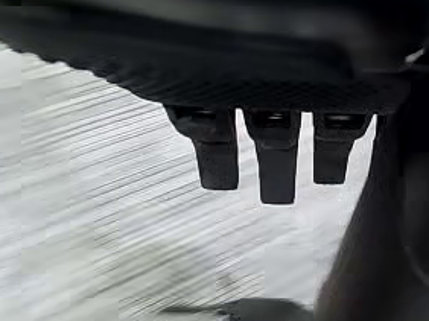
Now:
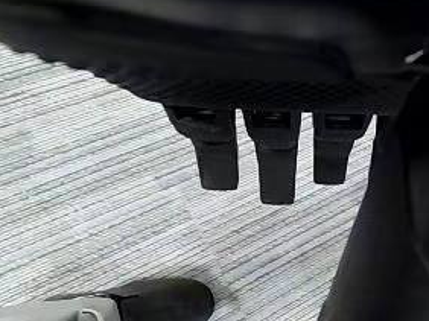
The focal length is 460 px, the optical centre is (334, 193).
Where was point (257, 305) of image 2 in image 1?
hidden
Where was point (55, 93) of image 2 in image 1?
hidden
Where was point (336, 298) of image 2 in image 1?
on the gripper
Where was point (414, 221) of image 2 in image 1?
on the gripper
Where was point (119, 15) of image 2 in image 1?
on the gripper
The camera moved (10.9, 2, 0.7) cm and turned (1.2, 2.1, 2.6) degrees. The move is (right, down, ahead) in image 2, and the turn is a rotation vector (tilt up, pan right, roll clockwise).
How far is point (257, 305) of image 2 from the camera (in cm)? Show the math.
Match in image 1: hidden, so can't triangulate
Depth ~ 62.1 cm
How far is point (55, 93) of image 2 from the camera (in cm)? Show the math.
Match in image 1: hidden, so can't triangulate
Depth ~ 57.4 cm
